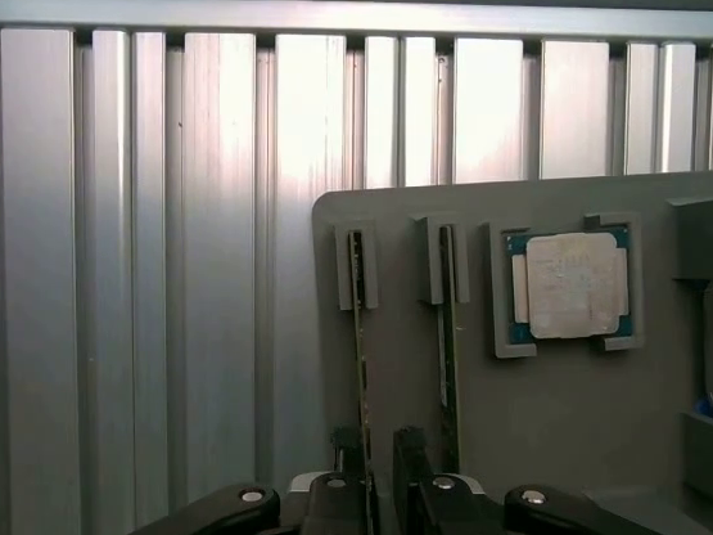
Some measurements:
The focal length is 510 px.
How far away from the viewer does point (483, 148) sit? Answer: 23.1 centimetres
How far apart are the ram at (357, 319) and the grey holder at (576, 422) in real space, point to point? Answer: 11.3 centimetres
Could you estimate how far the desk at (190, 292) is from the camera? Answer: 22.4 centimetres
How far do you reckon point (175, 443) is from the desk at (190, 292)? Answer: 6.9 centimetres
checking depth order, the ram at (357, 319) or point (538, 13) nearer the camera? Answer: the ram at (357, 319)
